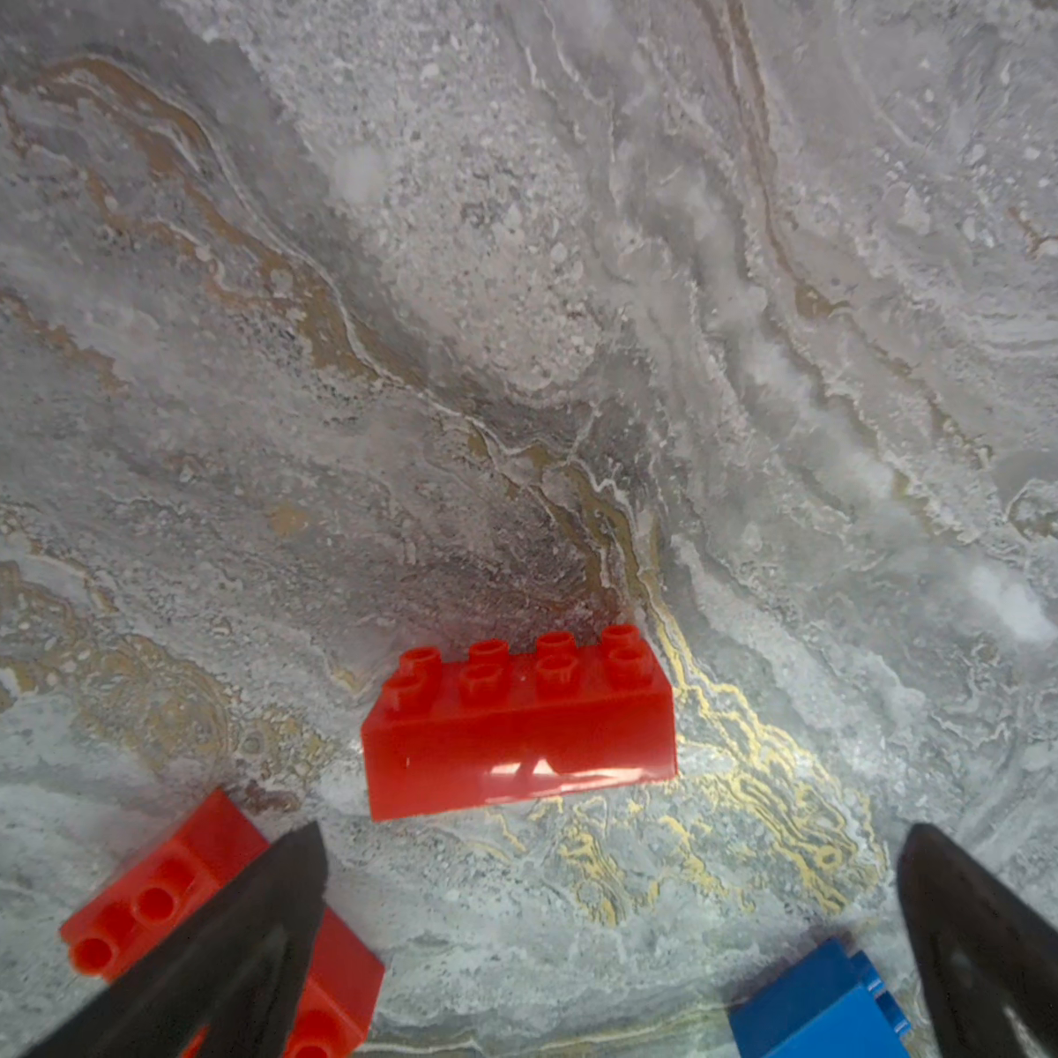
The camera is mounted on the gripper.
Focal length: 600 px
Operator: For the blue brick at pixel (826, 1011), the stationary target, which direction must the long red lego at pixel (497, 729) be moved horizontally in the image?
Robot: Right.
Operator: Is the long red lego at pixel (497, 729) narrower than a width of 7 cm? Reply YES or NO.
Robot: YES.
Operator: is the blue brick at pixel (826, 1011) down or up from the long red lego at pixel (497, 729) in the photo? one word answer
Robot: Down.
